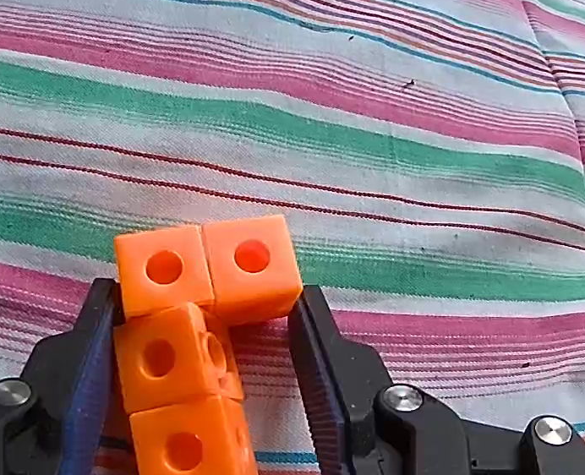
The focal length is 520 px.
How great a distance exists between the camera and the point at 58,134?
134mm

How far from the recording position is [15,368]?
10.6 centimetres

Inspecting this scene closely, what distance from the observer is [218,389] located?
105mm

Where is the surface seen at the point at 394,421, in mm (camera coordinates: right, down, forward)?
(17, 30, 81)

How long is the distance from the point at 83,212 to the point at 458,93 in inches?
5.86

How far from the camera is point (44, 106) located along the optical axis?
0.447 ft

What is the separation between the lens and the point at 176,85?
6.10 inches

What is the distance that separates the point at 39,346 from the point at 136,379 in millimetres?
22

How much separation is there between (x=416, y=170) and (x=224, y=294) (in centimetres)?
9.0

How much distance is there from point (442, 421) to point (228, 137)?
0.104 m

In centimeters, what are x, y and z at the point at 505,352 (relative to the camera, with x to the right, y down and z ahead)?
(6.7, 3.7, 15.1)

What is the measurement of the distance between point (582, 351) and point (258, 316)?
119 mm

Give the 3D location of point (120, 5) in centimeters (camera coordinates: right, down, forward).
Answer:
(-5.9, -8.1, 16.2)

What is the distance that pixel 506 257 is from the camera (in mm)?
167

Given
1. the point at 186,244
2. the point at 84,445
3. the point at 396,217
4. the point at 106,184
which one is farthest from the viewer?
the point at 396,217

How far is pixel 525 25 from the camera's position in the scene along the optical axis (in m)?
0.238

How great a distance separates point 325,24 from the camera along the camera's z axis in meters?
0.189

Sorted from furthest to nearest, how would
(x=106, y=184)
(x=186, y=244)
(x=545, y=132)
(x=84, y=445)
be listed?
1. (x=545, y=132)
2. (x=106, y=184)
3. (x=186, y=244)
4. (x=84, y=445)

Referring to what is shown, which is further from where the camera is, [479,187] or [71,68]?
[479,187]

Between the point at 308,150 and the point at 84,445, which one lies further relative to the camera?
the point at 308,150

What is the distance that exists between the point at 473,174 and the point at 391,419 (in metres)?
0.119

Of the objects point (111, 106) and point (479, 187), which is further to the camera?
point (479, 187)

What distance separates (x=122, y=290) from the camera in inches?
4.22
